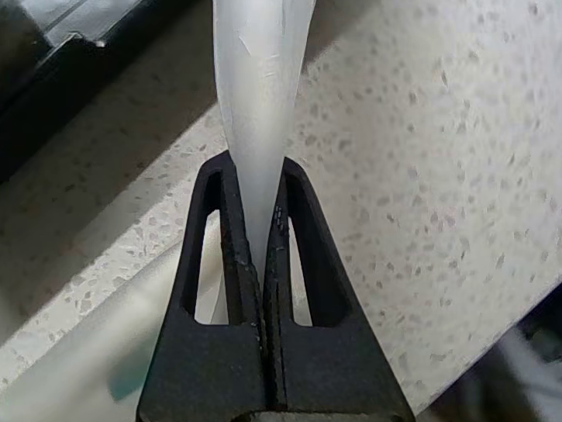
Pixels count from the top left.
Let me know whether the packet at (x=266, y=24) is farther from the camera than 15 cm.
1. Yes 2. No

2. No

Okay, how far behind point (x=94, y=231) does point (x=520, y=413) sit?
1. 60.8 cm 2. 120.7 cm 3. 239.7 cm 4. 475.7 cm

1. 60.8 cm

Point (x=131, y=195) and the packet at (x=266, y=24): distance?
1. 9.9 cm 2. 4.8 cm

1. 9.9 cm

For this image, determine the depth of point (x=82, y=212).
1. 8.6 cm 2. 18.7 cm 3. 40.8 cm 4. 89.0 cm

2. 18.7 cm

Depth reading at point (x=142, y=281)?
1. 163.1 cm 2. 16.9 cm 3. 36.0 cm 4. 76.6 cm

2. 16.9 cm

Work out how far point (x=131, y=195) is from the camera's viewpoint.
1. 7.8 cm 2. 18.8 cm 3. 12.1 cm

2. 18.8 cm

